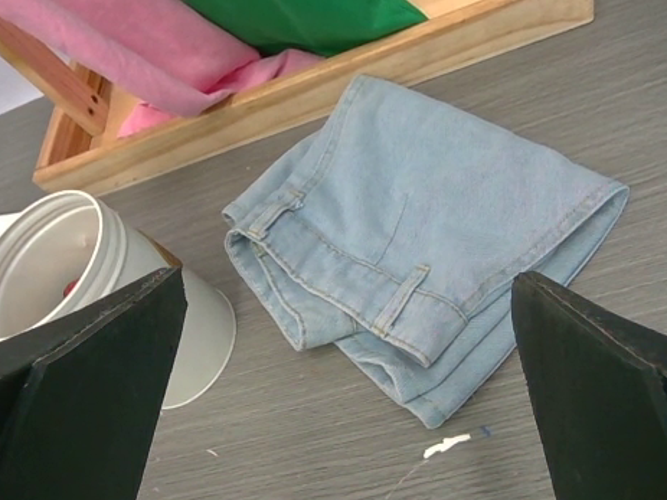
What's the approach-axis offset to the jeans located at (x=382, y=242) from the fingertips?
175 millimeters

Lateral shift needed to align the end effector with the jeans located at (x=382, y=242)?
23 millimeters to the right

